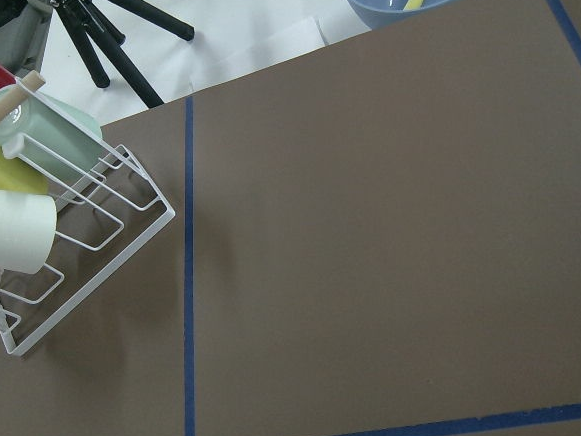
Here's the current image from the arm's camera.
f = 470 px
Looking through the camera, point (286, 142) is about 49 centimeters away.
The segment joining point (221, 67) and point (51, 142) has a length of 36 centimeters.
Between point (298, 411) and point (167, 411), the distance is 12 centimeters.
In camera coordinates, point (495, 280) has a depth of 36 centimeters.
